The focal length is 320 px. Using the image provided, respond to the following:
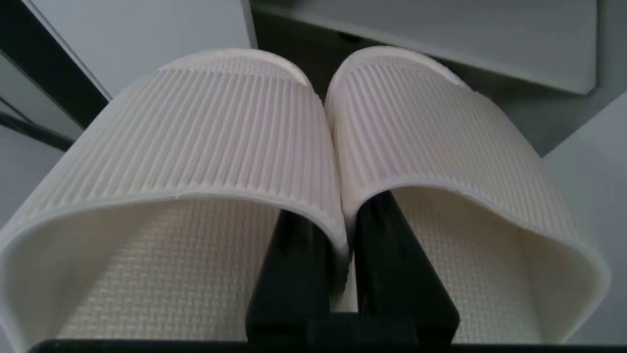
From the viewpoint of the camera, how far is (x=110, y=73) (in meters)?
0.452

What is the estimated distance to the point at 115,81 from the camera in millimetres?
469

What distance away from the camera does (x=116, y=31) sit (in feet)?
1.239

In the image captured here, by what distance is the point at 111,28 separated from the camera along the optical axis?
37.6 centimetres

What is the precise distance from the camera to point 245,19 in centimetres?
29.6

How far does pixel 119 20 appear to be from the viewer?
359mm

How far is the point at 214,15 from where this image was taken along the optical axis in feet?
1.001
